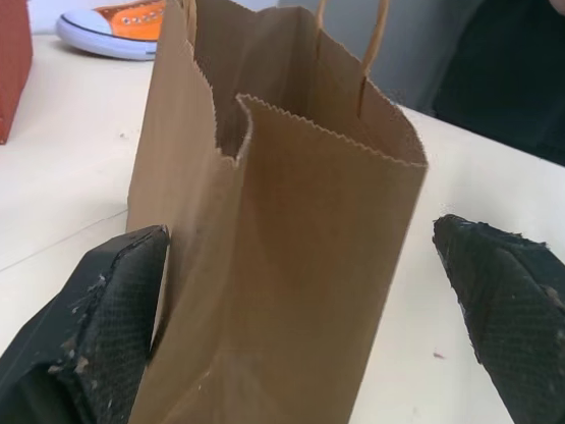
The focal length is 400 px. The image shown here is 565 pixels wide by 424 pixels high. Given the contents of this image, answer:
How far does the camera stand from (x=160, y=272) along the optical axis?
8.9 cm

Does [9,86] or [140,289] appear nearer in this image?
[140,289]

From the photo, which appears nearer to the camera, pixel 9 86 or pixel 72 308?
pixel 72 308

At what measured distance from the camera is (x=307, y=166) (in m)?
0.095

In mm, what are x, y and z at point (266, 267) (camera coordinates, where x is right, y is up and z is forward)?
(-4, -15, 108)

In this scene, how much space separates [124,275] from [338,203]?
5.2 cm

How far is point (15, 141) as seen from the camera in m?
0.314

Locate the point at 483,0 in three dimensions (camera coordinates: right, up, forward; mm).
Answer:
(434, 459, 864)

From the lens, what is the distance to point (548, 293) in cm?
6.5

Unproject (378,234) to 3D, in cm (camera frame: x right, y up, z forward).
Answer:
(2.5, -0.6, 10.4)

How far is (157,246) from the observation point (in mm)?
88

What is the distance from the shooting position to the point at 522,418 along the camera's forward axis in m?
0.071

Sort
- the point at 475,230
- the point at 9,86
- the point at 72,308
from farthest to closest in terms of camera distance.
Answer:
the point at 9,86
the point at 475,230
the point at 72,308

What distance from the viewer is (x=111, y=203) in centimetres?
27.9

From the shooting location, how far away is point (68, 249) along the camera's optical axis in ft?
0.786

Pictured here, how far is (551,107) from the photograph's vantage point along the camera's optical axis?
80.5 cm

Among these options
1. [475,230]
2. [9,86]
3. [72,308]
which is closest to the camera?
[72,308]

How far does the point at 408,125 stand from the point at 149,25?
53.2 centimetres

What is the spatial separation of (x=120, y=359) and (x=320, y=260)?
5.4cm

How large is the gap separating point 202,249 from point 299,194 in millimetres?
28

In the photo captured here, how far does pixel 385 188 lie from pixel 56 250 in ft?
0.697

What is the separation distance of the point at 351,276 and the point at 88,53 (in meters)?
0.538

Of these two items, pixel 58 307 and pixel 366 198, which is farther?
pixel 366 198
